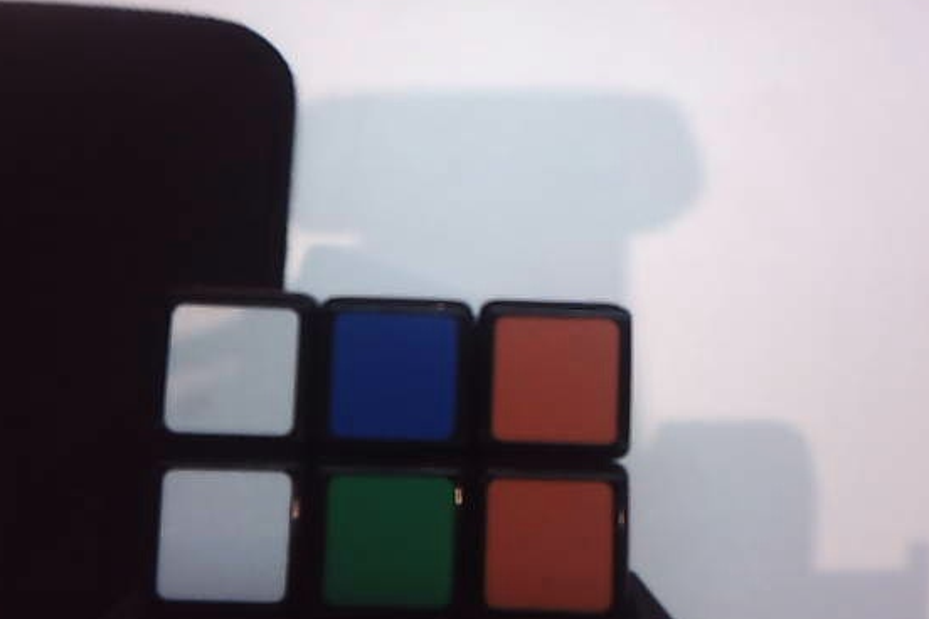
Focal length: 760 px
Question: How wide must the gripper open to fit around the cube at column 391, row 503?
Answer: 0.016 m

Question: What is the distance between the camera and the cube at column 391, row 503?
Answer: 0.095 m

